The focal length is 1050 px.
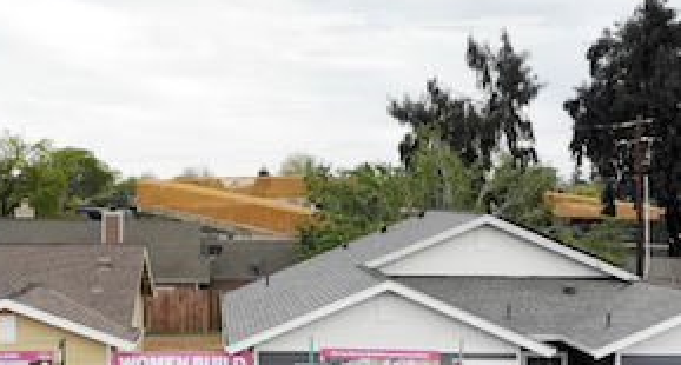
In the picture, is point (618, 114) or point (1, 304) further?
point (618, 114)

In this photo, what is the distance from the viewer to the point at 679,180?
4695 cm

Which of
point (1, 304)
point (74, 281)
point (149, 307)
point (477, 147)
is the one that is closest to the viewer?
point (1, 304)

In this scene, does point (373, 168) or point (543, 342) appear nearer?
point (543, 342)

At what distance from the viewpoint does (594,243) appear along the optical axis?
43.2m

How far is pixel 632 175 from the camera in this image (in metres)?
49.2

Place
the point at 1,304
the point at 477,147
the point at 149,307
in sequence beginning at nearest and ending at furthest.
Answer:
1. the point at 1,304
2. the point at 149,307
3. the point at 477,147

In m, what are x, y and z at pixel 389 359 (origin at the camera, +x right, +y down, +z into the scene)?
(0.89, 3.23, 19.21)

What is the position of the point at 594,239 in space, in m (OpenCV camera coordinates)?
(10.20, 2.31, 43.63)

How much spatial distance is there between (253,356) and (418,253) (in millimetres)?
6960

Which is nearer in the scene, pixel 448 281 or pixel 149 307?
pixel 448 281

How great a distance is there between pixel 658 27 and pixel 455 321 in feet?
106

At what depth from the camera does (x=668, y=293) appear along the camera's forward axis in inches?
880

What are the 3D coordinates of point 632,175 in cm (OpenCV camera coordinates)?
(1314, -29, 4923)

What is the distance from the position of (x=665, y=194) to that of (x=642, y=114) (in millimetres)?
3667

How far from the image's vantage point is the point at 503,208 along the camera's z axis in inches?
1853

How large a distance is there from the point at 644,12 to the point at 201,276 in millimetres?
23191

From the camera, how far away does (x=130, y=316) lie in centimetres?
2141

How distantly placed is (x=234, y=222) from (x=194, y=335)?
19.8m

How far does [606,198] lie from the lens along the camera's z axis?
5055 centimetres

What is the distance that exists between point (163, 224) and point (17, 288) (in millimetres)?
23449

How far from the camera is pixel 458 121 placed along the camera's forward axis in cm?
5608

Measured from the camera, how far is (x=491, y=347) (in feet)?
66.7
